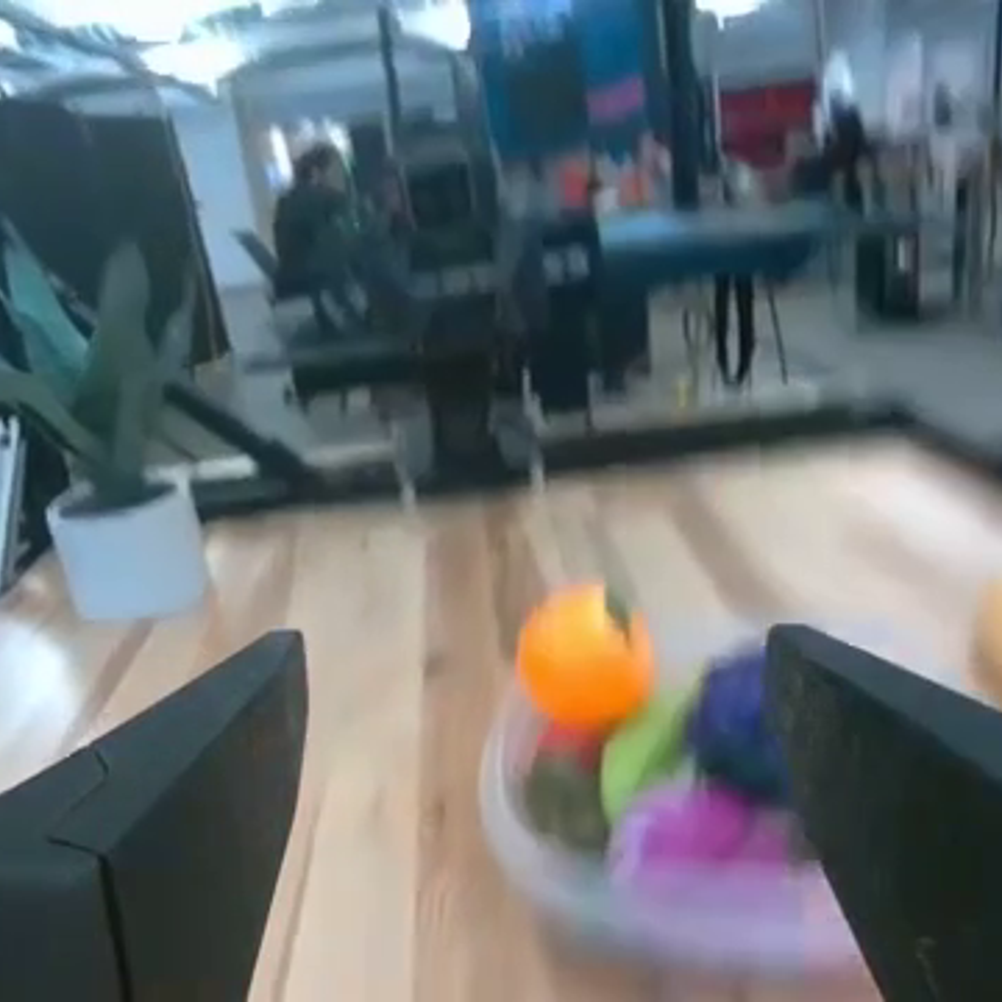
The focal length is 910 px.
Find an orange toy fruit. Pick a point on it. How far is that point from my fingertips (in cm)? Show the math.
Where the fingertips would meet: pixel (541, 662), depth ≈ 10.9 cm
Orange toy fruit: pixel (580, 644), depth ≈ 34.6 cm
Ahead = object depth - fingertip depth = 34.6 - 10.9 = 23.7 cm
Right of the fingertips ≈ 3.8 cm
Down from the fingertips ≈ 3.4 cm
Straight-line distance = sqrt(ahead^2 + right^2 + down^2) = sqrt(23.7^2 + 3.8^2 + 3.4^2) = 24.2 cm
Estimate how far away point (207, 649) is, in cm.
54.7
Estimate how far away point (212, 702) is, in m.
0.084
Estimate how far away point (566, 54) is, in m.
1.126
